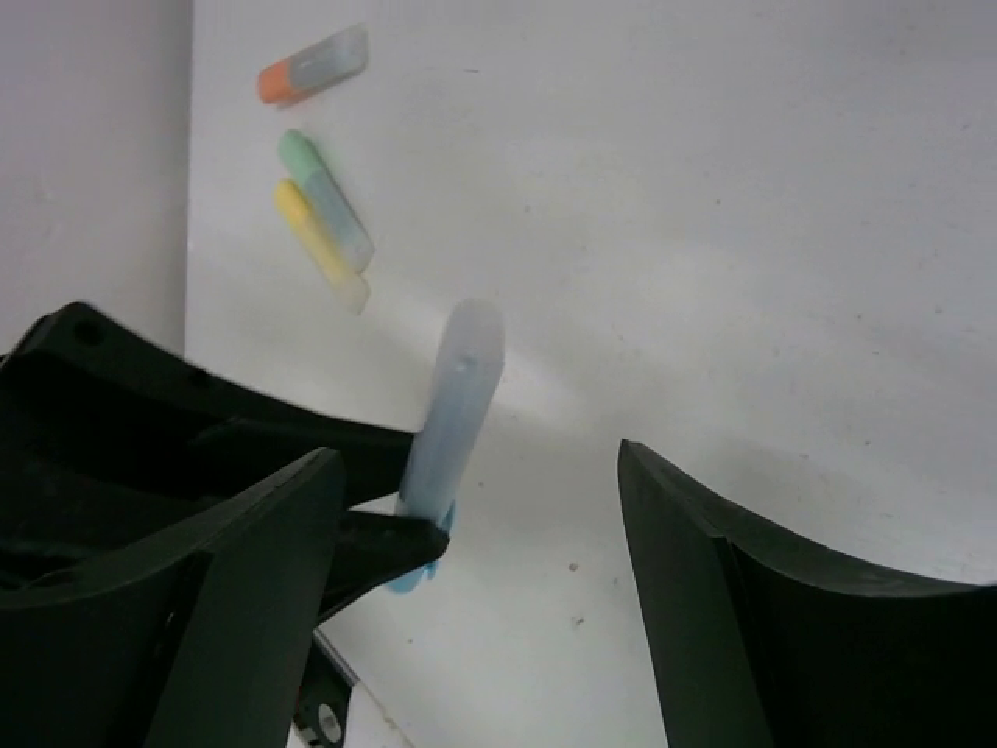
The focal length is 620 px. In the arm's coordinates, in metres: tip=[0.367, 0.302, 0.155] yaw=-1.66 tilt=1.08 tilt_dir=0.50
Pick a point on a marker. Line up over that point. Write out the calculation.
Marker: pixel (299, 155)
Spot straight below the gripper: (720, 415)
Gap right in the picture ≈ -0.282 m
Gap up in the picture ≈ 0.157 m
Picture right, in the arm's axes = (cos(yaw), sin(yaw)) = (cos(-1.66), sin(-1.66)) = (-0.089, -0.996)
Picture up, in the arm's axes = (-sin(yaw), cos(yaw)) = (0.996, -0.089)
Move = gap right · picture right + gap up · picture up = -0.282 · (-0.089, -0.996) + 0.157 · (0.996, -0.089) = (0.181, 0.267) m
New position = tip + move = (0.367, 0.302) + (0.181, 0.267) = (0.548, 0.569) m
Length of the move = √(0.181² + 0.267²) = 0.323 m
Lined up to begin with (within 0.02 m)? 0.323 ≥ 0.02, so no
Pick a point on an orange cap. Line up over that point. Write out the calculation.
Orange cap: pixel (271, 84)
Spot straight below the gripper: (720, 415)
Gap right in the picture ≈ -0.308 m
Gap up in the picture ≈ 0.209 m
Picture right, in the arm's axes = (cos(yaw), sin(yaw)) = (cos(-1.66), sin(-1.66)) = (-0.089, -0.996)
Picture up, in the arm's axes = (-sin(yaw), cos(yaw)) = (0.996, -0.089)
Move = gap right · picture right + gap up · picture up = -0.308 · (-0.089, -0.996) + 0.209 · (0.996, -0.089) = (0.236, 0.288) m
New position = tip + move = (0.367, 0.302) + (0.236, 0.288) = (0.603, 0.590) m
Length of the move = √(0.236² + 0.288²) = 0.372 m
Lined up to begin with (within 0.02 m)? 0.372 ≥ 0.02, so no
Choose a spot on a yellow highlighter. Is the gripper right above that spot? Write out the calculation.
Yellow highlighter: pixel (348, 284)
Spot straight below the gripper: (720, 415)
Gap right in the picture ≈ -0.245 m
Gap up in the picture ≈ 0.068 m
Picture right, in the arm's axes = (cos(yaw), sin(yaw)) = (cos(-1.66), sin(-1.66)) = (-0.089, -0.996)
Picture up, in the arm's axes = (-sin(yaw), cos(yaw)) = (0.996, -0.089)
Move = gap right · picture right + gap up · picture up = -0.245 · (-0.089, -0.996) + 0.068 · (0.996, -0.089) = (0.090, 0.238) m
New position = tip + move = (0.367, 0.302) + (0.090, 0.238) = (0.457, 0.540) m
Length of the move = √(0.090² + 0.238²) = 0.254 m
Lined up (within 0.02 m)? 0.254 ≥ 0.02, so no
